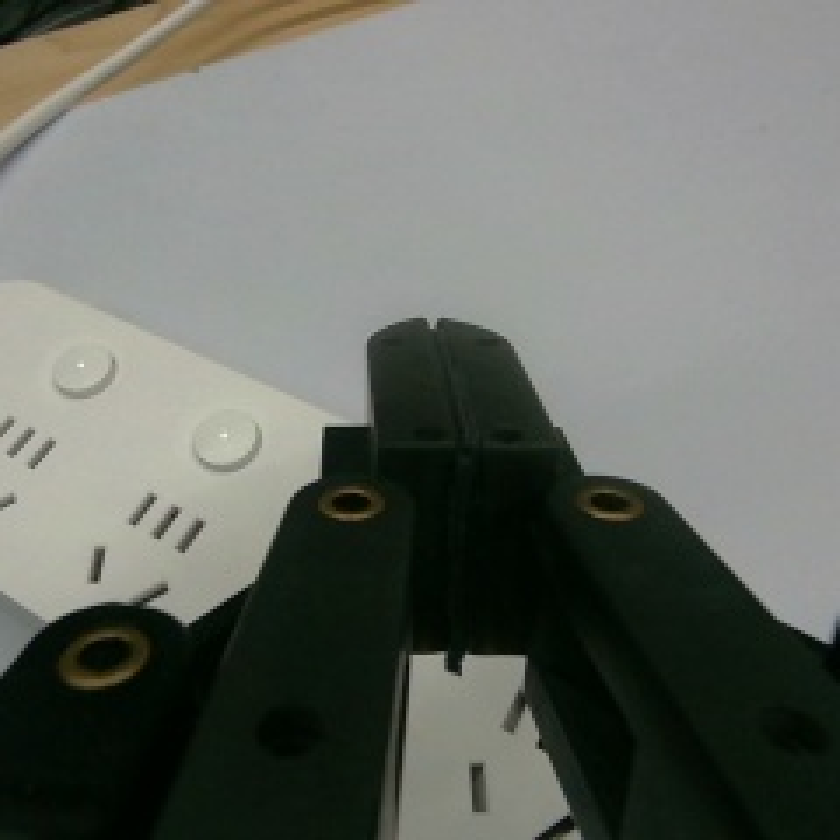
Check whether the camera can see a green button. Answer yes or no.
No.
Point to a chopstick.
No chopstick in view, so I can't say.
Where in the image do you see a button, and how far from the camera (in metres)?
<229, 439>, 0.166 m
